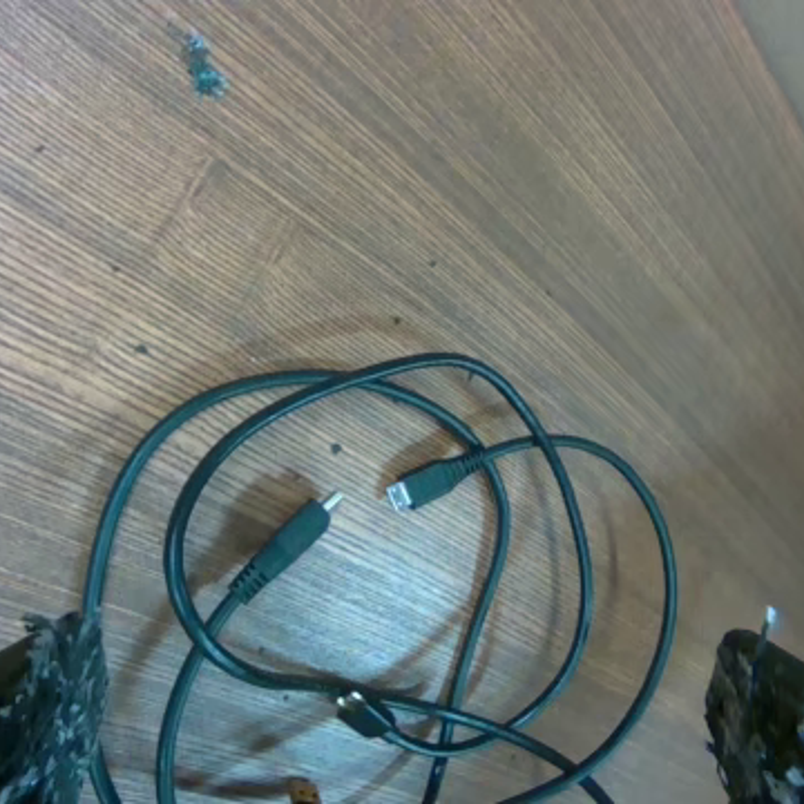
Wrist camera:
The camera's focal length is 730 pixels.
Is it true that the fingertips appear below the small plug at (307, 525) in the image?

yes

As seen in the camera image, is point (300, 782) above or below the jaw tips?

below

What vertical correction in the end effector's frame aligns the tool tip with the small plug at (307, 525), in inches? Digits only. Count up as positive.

-3.4

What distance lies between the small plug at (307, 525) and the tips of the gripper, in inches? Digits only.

7.1

